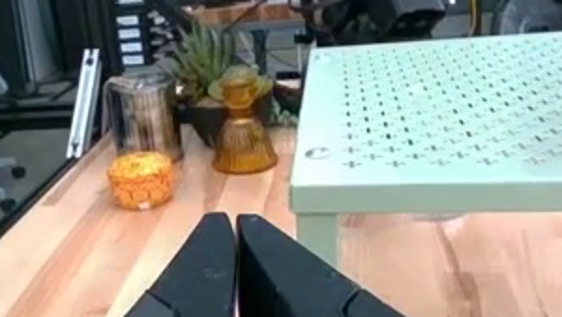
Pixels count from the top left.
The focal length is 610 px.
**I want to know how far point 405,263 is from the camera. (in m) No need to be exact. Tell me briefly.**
Estimated at 0.46 m.

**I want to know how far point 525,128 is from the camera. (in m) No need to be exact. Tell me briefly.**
Estimated at 0.27 m.

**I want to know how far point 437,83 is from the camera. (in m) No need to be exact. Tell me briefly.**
Estimated at 0.34 m.

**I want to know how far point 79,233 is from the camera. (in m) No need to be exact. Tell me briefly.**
Estimated at 0.52 m.

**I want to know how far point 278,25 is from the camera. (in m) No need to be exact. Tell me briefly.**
Estimated at 1.66 m.

